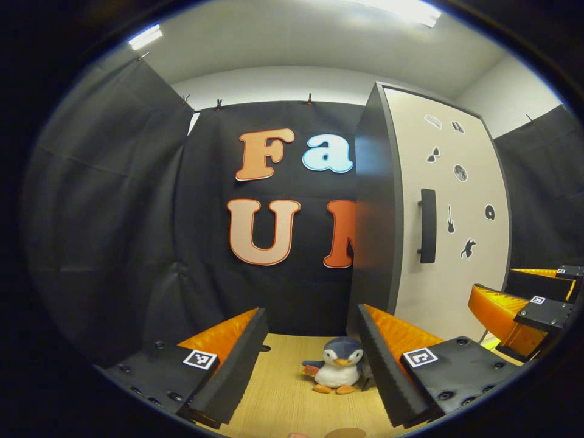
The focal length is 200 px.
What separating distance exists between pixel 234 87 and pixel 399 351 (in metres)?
1.455

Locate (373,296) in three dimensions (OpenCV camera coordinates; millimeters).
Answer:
(186, 208, 401)

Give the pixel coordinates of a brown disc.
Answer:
(344, 434)

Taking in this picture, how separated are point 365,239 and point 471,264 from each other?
1.006ft

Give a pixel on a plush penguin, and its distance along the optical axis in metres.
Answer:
[335, 367], 0.354 metres

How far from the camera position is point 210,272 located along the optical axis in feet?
2.738

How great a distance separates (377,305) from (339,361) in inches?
7.55

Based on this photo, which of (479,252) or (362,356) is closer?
(479,252)

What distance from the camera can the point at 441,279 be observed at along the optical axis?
288mm

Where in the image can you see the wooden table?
[287, 402]

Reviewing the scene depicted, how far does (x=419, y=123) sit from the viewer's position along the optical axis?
0.340 meters

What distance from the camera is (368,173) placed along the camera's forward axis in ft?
1.710

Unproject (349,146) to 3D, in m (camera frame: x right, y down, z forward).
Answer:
(0.267, -0.399, 0.859)

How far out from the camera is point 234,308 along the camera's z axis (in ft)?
2.633

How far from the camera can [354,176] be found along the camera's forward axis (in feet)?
2.691

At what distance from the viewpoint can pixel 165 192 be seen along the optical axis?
74.0 cm

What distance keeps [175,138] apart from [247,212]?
1.913 feet

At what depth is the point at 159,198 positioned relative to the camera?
0.706 m

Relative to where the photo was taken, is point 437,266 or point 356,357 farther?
point 356,357

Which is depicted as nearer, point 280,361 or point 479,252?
point 479,252
